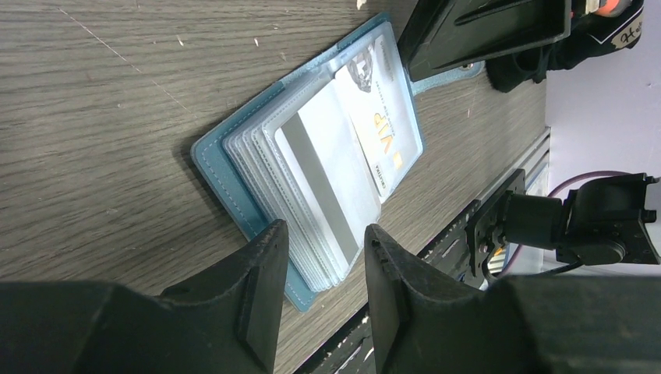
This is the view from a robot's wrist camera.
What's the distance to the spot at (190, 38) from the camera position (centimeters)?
12.6 centimetres
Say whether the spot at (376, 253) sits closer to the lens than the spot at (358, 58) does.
Yep
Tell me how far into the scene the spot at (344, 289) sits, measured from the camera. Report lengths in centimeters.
21.4 centimetres
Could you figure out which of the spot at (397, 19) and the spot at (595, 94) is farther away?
The spot at (595, 94)
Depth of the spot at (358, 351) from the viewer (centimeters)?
23.4 centimetres
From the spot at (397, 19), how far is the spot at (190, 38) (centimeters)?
15.0 centimetres
